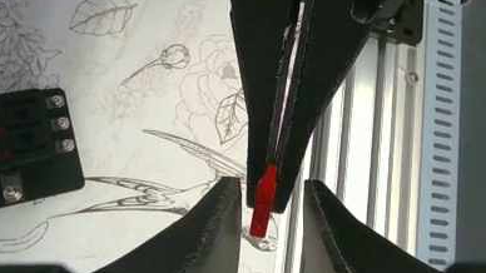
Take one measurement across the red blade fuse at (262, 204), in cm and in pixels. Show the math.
Physical size ~ 2.3 cm
Endpoints: (257, 237), (270, 165)
Size in pixels = sqrt((270 - 257)**2 + (237 - 165)**2) = 73 px
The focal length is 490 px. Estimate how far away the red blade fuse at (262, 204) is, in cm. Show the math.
Depth = focal length * physical size / size in pixels = 490 * 2.3 / 73 = 15.4 cm
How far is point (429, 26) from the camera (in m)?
0.452
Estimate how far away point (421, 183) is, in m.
0.417
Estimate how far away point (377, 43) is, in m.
0.435
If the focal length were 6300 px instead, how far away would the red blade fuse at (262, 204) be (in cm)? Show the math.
Depth = focal length * physical size / size in pixels = 6300 * 2.3 / 73 = 198.5 cm
